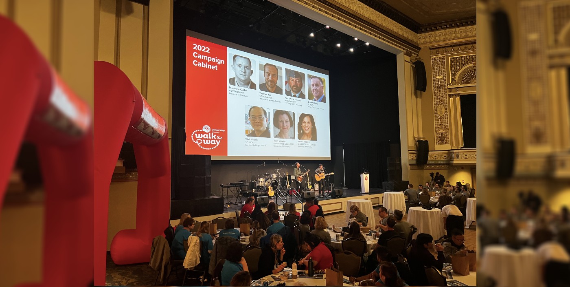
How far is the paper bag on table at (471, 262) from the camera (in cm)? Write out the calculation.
Opposite edges: (472, 250), (472, 271)
Real size ≈ 23.1 cm
Size in pixels = 271 - 250 = 21 px
Focal length ≈ 300 px
Distance from the camera = focal length × real size / size in pixels = 300 × 23.1 / 21 = 330.0 cm
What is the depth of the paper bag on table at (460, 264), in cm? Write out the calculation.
Opposite edges: (464, 250), (464, 276)
Real size ≈ 26.9 cm
Size in pixels = 276 - 250 = 26 px
Distance from the camera = focal length × real size / size in pixels = 300 × 26.9 / 26 = 310.4 cm
